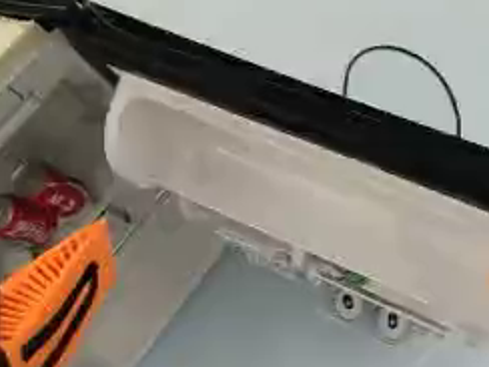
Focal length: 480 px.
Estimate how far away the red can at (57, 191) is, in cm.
64.4
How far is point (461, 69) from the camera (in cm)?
121.2
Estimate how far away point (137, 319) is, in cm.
96.4
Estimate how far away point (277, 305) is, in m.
1.04
